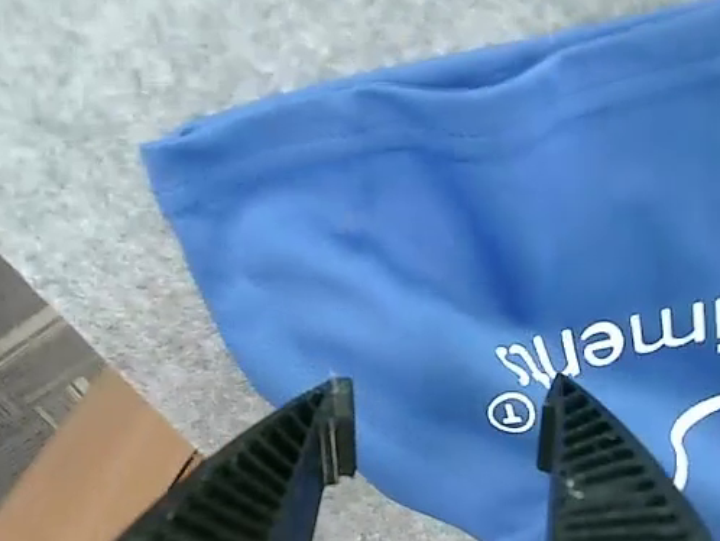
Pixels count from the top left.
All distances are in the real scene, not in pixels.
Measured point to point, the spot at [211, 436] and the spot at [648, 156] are 15 cm apart.
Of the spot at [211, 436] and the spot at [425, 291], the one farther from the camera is the spot at [211, 436].
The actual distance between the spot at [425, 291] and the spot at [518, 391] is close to 4 cm.
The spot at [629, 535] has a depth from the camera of 8 cm.
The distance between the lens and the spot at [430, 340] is 18 cm.
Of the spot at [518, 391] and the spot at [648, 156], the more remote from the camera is the spot at [518, 391].
